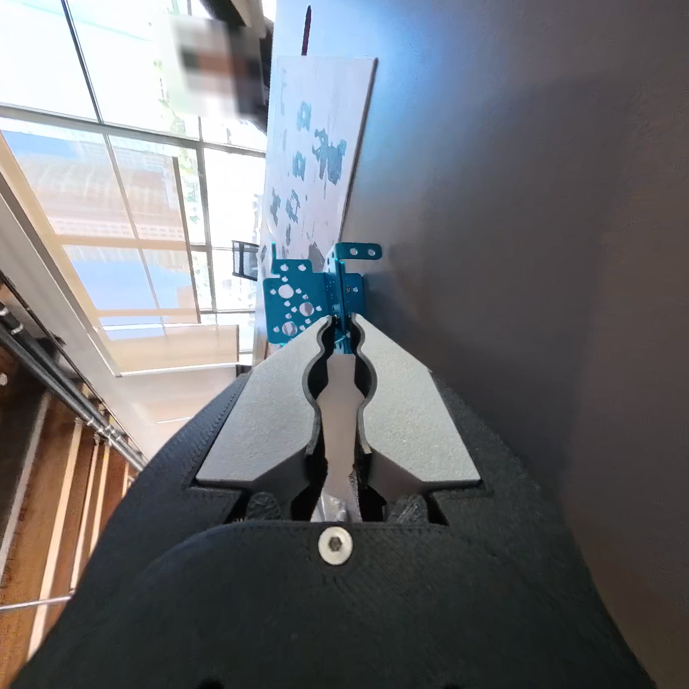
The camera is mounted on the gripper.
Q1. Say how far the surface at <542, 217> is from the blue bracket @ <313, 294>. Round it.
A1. 11 cm.

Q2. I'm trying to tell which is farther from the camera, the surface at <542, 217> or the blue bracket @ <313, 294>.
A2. The blue bracket @ <313, 294>.

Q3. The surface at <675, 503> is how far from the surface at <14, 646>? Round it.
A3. 531 cm.

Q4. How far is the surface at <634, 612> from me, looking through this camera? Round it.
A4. 7 cm.

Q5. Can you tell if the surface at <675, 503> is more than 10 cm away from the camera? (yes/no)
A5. No.

